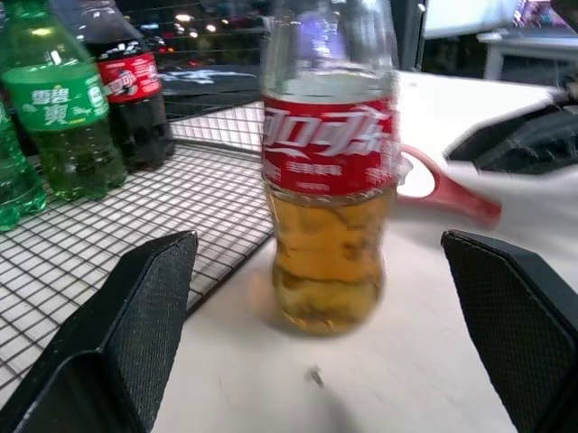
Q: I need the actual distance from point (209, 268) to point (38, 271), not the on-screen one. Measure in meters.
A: It's about 0.105 meters.
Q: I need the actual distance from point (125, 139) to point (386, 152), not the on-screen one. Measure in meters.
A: It's about 0.265 meters.
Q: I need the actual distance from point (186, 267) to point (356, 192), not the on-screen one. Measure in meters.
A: It's about 0.075 meters.
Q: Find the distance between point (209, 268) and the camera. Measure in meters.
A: It's 0.213 meters away.
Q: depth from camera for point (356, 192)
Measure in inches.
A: It's roughly 5.5 inches from the lens.
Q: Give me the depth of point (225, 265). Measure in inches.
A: 8.5 inches or so.
